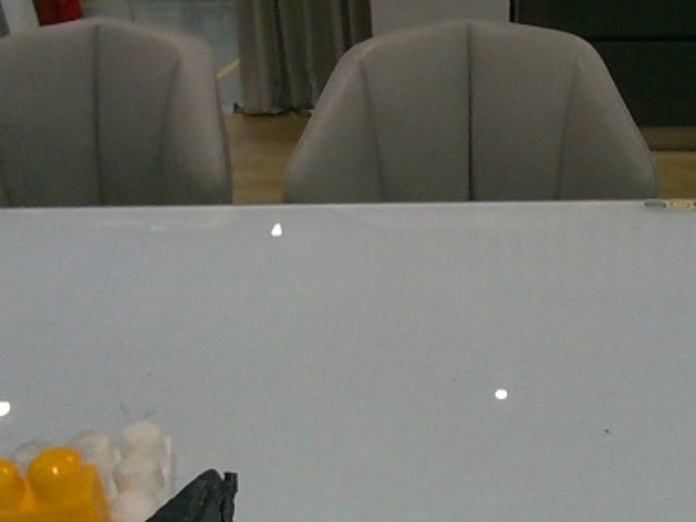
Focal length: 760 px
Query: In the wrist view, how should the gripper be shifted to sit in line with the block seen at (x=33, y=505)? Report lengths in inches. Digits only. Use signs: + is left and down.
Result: 8.6, 8.0
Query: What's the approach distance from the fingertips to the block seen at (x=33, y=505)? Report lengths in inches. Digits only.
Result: 7.9
